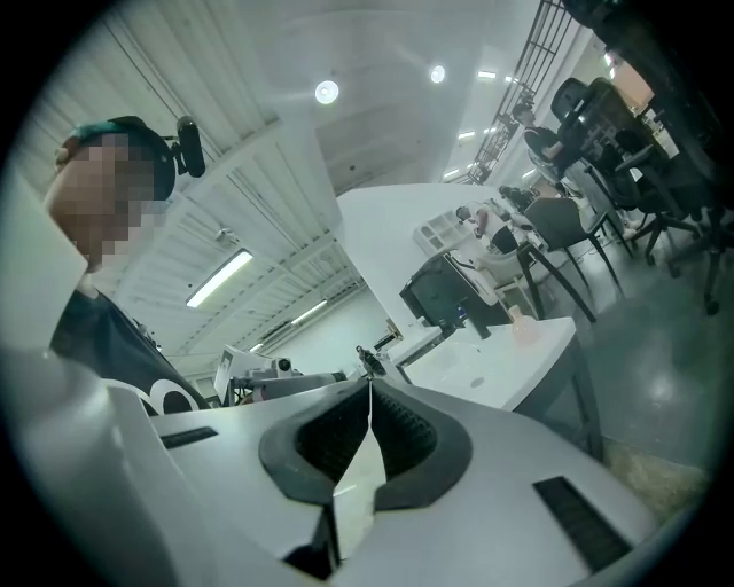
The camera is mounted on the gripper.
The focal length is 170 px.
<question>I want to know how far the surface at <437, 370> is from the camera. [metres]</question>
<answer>Estimated at 0.677 m.</answer>
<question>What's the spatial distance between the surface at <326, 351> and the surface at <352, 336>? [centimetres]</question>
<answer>Roughly 84.9 cm.</answer>
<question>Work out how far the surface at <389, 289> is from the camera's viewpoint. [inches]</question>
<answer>93.0 in or so.</answer>
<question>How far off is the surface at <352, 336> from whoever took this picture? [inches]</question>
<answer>Close to 182.2 in.</answer>
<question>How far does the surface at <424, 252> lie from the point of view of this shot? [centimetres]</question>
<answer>Roughly 296.0 cm.</answer>
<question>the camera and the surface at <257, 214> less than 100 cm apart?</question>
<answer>No.</answer>
